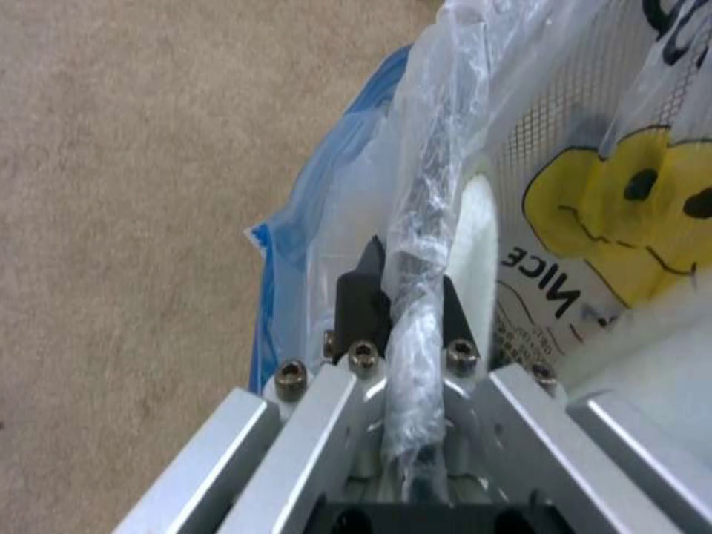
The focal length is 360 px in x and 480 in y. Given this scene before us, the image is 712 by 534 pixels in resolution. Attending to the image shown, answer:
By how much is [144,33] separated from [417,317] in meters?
0.509

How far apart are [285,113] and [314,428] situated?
44.7cm

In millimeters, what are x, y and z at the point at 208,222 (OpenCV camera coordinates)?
(-169, -40, 408)

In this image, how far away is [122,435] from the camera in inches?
13.09

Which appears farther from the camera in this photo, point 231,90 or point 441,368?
point 231,90

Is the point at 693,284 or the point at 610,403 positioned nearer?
the point at 610,403

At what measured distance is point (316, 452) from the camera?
7.1 centimetres

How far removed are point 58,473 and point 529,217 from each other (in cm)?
41.1

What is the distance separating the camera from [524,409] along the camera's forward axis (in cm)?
7.7

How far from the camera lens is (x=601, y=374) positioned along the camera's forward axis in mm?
235

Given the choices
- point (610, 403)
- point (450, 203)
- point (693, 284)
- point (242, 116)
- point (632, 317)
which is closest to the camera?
point (610, 403)

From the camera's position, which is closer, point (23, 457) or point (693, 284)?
point (693, 284)

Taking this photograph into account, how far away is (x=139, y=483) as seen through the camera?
32.6 centimetres

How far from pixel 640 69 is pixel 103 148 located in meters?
0.477

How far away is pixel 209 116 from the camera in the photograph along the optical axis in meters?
0.444

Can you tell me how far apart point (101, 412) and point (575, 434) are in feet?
1.291

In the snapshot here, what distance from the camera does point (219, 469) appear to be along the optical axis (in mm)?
70

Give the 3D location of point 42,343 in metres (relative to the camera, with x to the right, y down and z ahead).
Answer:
(-0.298, 0.053, 0.334)

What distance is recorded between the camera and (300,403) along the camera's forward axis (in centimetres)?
8.1

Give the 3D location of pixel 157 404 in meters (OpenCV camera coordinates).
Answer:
(-0.195, 0.100, 0.347)

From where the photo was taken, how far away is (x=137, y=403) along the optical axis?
0.342m

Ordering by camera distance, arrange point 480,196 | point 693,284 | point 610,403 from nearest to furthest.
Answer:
1. point 610,403
2. point 480,196
3. point 693,284

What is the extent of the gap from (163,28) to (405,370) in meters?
0.516
